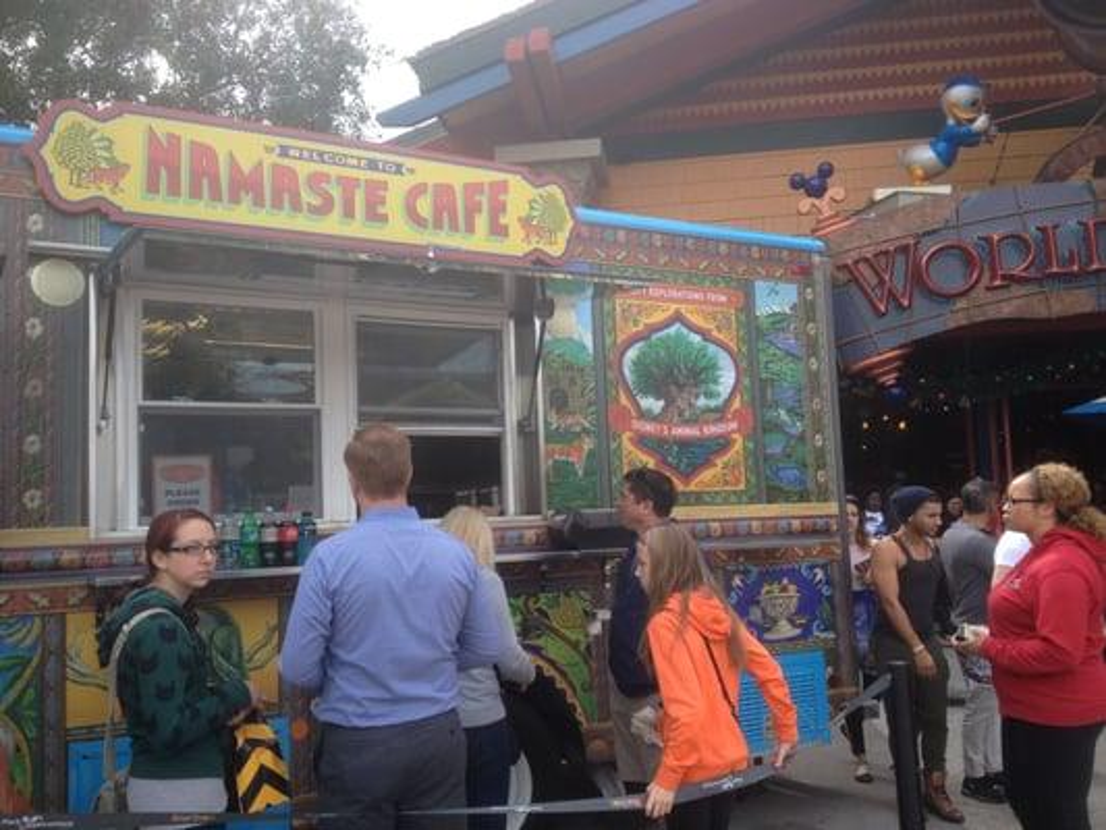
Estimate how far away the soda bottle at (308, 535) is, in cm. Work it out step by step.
Endpoints: (306, 511), (303, 563)
Real size: about 21.5 cm
Size in the image = sqrt((306 - 303)^2 + (563 - 511)^2) = 52 px
Focal length: about 1020 px
Distance from the camera = focal length * real size / size in the image = 1020 * 21.5 / 52 = 421.7 cm
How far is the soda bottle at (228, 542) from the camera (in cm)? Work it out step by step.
Endpoints: (228, 515), (228, 570)
Real size: about 22.0 cm
Size in the image = 570 - 515 = 55 px
Distance from the camera = focal length * real size / size in the image = 1020 * 22.0 / 55 = 408.0 cm
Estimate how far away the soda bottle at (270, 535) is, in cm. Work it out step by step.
Endpoints: (269, 510), (269, 566)
Real size: about 22.4 cm
Size in the image = 566 - 510 = 56 px
Distance from the camera = focal length * real size / size in the image = 1020 * 22.4 / 56 = 408.0 cm
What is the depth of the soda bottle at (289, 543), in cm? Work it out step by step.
Endpoints: (288, 519), (288, 566)
Real size: about 18.8 cm
Size in the image = 566 - 519 = 47 px
Distance from the camera = focal length * real size / size in the image = 1020 * 18.8 / 47 = 408.0 cm
